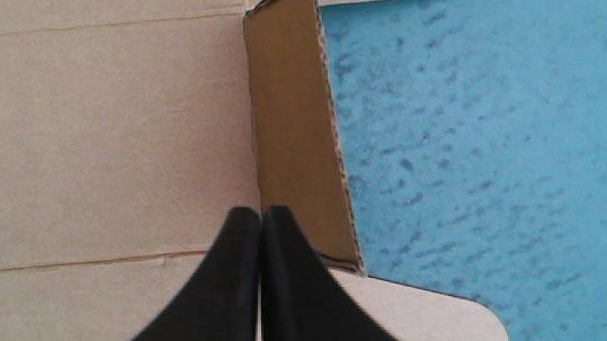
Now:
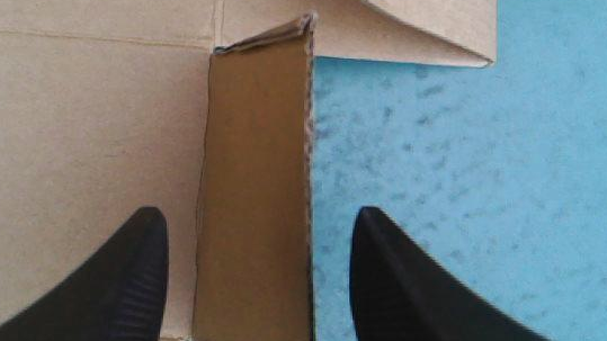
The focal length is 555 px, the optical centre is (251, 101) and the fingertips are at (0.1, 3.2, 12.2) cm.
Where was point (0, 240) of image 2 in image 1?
[102, 188]
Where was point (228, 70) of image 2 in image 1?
[258, 24]
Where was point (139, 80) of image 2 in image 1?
[188, 48]
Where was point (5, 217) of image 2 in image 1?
[103, 170]
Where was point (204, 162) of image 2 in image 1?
[252, 106]
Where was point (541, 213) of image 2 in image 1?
[547, 106]
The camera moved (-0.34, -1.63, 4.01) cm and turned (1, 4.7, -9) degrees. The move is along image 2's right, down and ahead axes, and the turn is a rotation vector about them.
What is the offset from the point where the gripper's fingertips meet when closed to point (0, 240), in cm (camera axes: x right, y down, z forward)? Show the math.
In image 1: (102, 188)
Lens distortion: small
Without the rotation = (102, 188) rotated by (-1, -4.7, 9) degrees = (39, 172)
Shift in y = 172 − 240 = -68 px
Pixels from centre = 172 − 101 = 71 px
Depth = (focal length × move down − pixels from centre × move ahead) ÷ shift = (555 × (-1.63) − 71 × 4.01) ÷ (-68) = (-904.65 − 284.71) ÷ (-68) = -1189.36 ÷ (-68) = 17.5 cm
Right of the camera = (x − centre x) × depth ÷ focal length = (0 − 251) × 17.5 ÷ 555 = -7.9 cm
Down from the camera = (y − centre y) × depth ÷ focal length = (240 − 101) × 17.5 ÷ 555 = 4.4 cm
Offset = (right, down, depth) − fingertips = (-7.9, 4.4, 17.5) − (0.1, 3.2, 12.2) = (-8.0, 1.2, 5.3) cm
Would the fingertips close on that exact spot? no
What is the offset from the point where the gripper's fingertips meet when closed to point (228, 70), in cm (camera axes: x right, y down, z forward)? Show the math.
In image 1: (258, 24)
Lens distortion: small
Without the rotation = (258, 24) rotated by (-1, -4.7, 9) degrees = (224, 32)
Shift in y = 32 − 70 = -38 px
Pixels from centre = 32 − 101 = -69 px
Depth = (focal length × move down − pixels from centre × move ahead) ÷ shift = (555 × (-1.63) − (-69) × 4.01) ÷ (-38) = (-904.65 − (-276.69)) ÷ (-38) = -627.96 ÷ (-38) = 16.5 cm
Right of the camera = (x − centre x) × depth ÷ focal length = (228 − 251) × 16.5 ÷ 555 = -0.7 cm
Down from the camera = (y − centre y) × depth ÷ focal length = (70 − 101) × 16.5 ÷ 555 = -0.9 cm
Offset = (right, down, depth) − fingertips = (-0.7, -0.9, 16.5) − (0.1, 3.2, 12.2) = (-0.8, -4.1, 4.3) cm
Would the fingertips close on that exact spot? no
